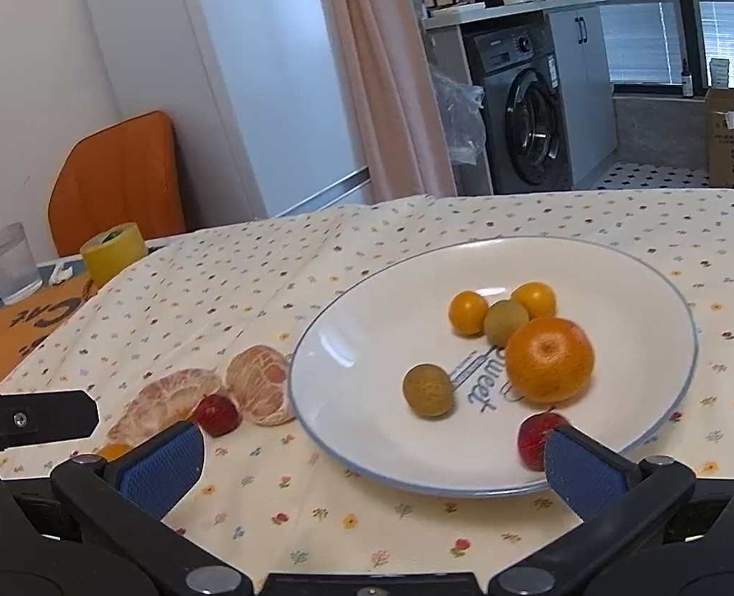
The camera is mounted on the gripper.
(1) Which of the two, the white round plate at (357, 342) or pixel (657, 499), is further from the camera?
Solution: The white round plate at (357, 342).
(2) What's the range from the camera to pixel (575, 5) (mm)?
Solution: 1978 mm.
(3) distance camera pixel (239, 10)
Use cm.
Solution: 96.2 cm.
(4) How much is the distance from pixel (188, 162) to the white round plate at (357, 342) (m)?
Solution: 1.016 m.
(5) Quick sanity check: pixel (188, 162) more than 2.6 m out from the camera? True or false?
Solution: False.
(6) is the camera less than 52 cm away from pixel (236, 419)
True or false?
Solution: True.
